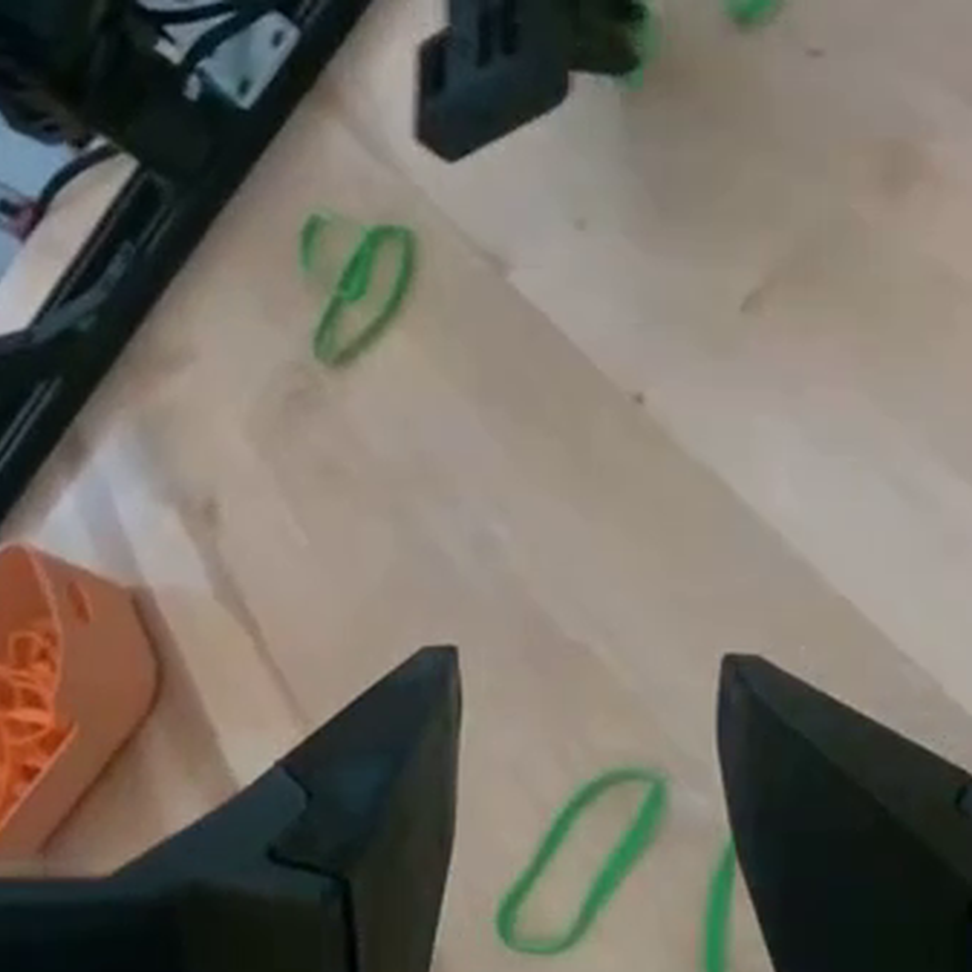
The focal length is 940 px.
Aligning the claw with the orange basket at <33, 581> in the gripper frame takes 24.1 cm to the left and 12.9 cm down.
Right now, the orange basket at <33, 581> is 42.0 cm from the gripper tips.
